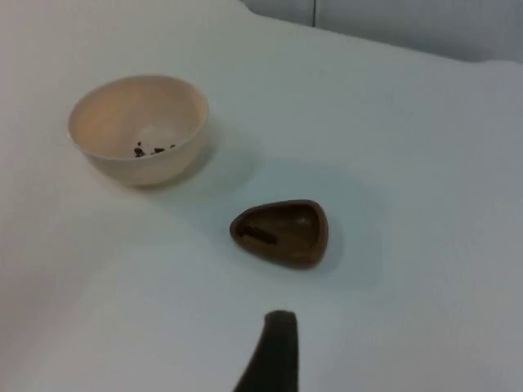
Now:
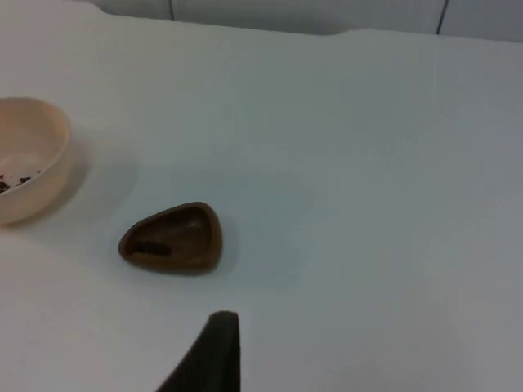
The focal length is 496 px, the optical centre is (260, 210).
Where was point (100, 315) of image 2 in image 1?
[203, 285]
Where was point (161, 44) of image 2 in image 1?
[299, 47]
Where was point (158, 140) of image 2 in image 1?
[282, 136]
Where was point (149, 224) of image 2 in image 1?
[262, 212]
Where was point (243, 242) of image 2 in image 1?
[346, 248]
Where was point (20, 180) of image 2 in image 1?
[155, 149]
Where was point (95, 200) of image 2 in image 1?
[215, 181]
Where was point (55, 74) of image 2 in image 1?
[200, 62]
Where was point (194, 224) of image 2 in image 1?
[302, 220]
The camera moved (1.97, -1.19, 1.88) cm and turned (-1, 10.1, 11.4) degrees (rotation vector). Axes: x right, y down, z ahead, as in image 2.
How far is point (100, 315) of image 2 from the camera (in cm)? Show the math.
In image 1: (203, 285)
Lens distortion: small
Without the rotation = (203, 285) rotated by (1, -10.1, -11.4) degrees = (128, 298)
Disparity in x = 128 − 100 = 28 px
Pixels from centre = 128 − 260 = -132 px
Depth = (focal length × move right − pixels from centre × move ahead) ÷ disparity = (496 × 1.97 − (-132) × 1.88) ÷ 28 = (977.12 − (-248.16)) ÷ 28 = 1225.28 ÷ 28 = 43.8 cm
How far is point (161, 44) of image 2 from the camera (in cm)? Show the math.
In image 1: (299, 47)
Lens distortion: small
Without the rotation = (299, 47) rotated by (1, -10.1, -11.4) degrees = (177, 40)
Disparity in x = 177 − 161 = 16 px
Pixels from centre = 177 − 260 = -83 px
Depth = (focal length × move right − pixels from centre × move ahead) ÷ disparity = (496 × 1.97 − (-83) × 1.88) ÷ 16 = (977.12 − (-156.04)) ÷ 16 = 1133.16 ÷ 16 = 70.8 cm
